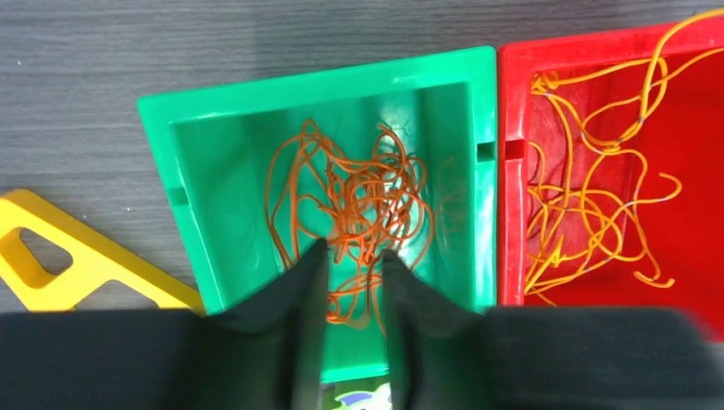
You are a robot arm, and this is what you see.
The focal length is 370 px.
Q1. After flipping this image so top swaps with bottom, is the red bin at <512, 119> on the right or left?
A1. Right

Q2. In the picture, is moving to the red bin at <512, 119> from the centre a move towards or away from the right edge?
A2. Towards

